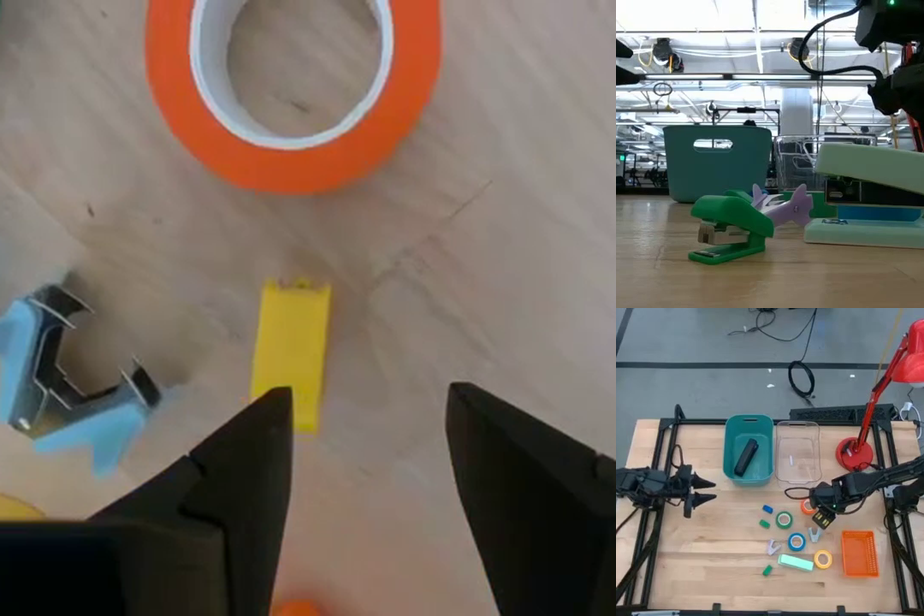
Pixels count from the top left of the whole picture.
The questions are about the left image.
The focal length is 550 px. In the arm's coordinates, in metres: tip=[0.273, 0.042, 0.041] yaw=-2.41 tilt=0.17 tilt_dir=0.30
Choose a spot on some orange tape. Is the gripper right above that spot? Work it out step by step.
Orange tape: at (293, 77)
Where the gripper would land: (379, 324)
Gap right in the picture ≈ -0.024 m
Gap up in the picture ≈ 0.066 m
Picture right, in the arm's axes = (cos(yaw), sin(yaw)) = (cos(-2.41), sin(-2.41)) = (-0.744, -0.668)
Picture up, in the arm's axes = (-sin(yaw), cos(yaw)) = (0.668, -0.744)
Move = gap right × picture right + gap up × picture up = -0.024 × (-0.744, -0.668) + 0.066 × (0.668, -0.744) = (0.062, -0.033) m
Target = tip + move = (0.273, 0.042) + (0.062, -0.033) = (0.335, 0.009) m
Distance to move = √(0.062² + (-0.033)²) = 0.070 m
Lined up (within 0.02 m)? 0.070 ≥ 0.02, so no
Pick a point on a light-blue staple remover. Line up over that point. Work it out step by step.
Light-blue staple remover: at (17, 356)
Where the gripper would land: (379, 324)
Gap right in the picture ≈ -0.093 m
Gap up in the picture ≈ -0.004 m
Picture right, in the arm's axes = (cos(yaw), sin(yaw)) = (cos(-2.41), sin(-2.41)) = (-0.744, -0.668)
Picture up, in the arm's axes = (-sin(yaw), cos(yaw)) = (0.668, -0.744)
Move = gap right × picture right + gap up × picture up = -0.093 × (-0.744, -0.668) + (-0.004) × (0.668, -0.744) = (0.067, 0.065) m
Target = tip + move = (0.273, 0.042) + (0.067, 0.065) = (0.340, 0.107) m
Distance to move = √(0.067² + 0.065²) = 0.093 m
Lined up to begin with (within 0.02 m)? 0.093 ≥ 0.02, so no
